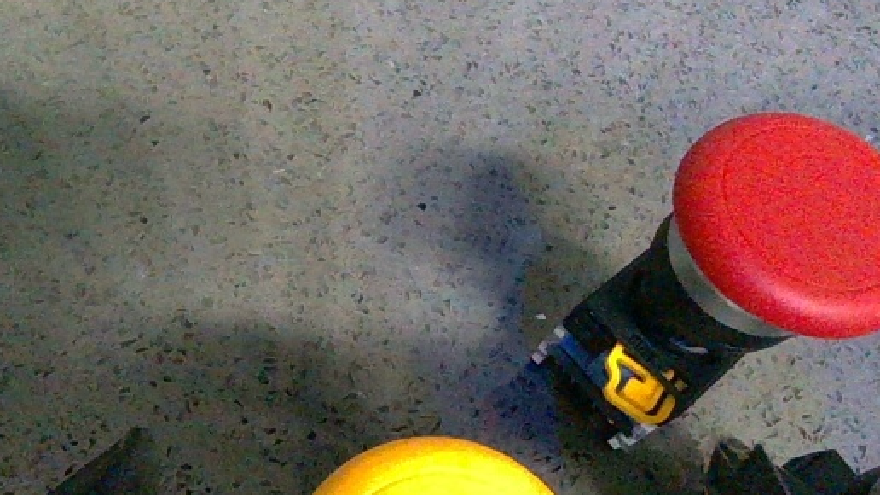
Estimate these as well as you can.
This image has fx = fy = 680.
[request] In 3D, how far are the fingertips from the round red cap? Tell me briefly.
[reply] Estimated at 65 mm.
